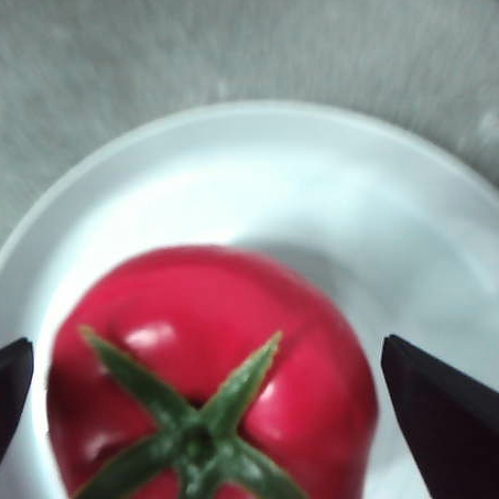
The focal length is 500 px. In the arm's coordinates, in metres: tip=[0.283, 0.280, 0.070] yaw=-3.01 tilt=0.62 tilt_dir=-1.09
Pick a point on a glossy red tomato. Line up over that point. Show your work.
Glossy red tomato: pixel (210, 356)
Spot straight below the gripper: (212, 352)
Error right in the image ≈ 0.006 m
Error up in the image ≈ 0.000 m
Image right, in the arm's axes = (cos(yaw), sin(yaw)) = (cos(-3.01), sin(-3.01)) = (-0.991, -0.131)
Image up, in the arm's axes = (-sin(yaw), cos(yaw)) = (0.131, -0.991)
Move = error right · image right + error up · image up = 0.006 · (-0.991, -0.131) + 0.000 · (0.131, -0.991) = (-0.006, -0.001) m
Target = tip + move = (0.283, 0.280) + (-0.006, -0.001) = (0.277, 0.279) m
Distance to move = √((-0.006)² + (-0.001)²) = 0.006 m
Lined up to begin with (within 0.02 m)? 0.006 < 0.02, so yes
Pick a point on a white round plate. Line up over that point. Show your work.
White round plate: pixel (288, 181)
Spot straight below the gripper: (212, 352)
Error right in the image ≈ 0.017 m
Error up in the image ≈ 0.054 m
Image right, in the arm's axes = (cos(yaw), sin(yaw)) = (cos(-3.01), sin(-3.01)) = (-0.991, -0.131)
Image up, in the arm's axes = (-sin(yaw), cos(yaw)) = (0.131, -0.991)
Move = error right · image right + error up · image up = 0.017 · (-0.991, -0.131) + 0.054 · (0.131, -0.991) = (-0.010, -0.056) m
Target = tip + move = (0.283, 0.280) + (-0.010, -0.056) = (0.273, 0.224) m
Distance to move = √((-0.010)² + (-0.056)²) = 0.057 m
Lined up to begin with (within 0.02 m)? 0.057 ≥ 0.02, so no
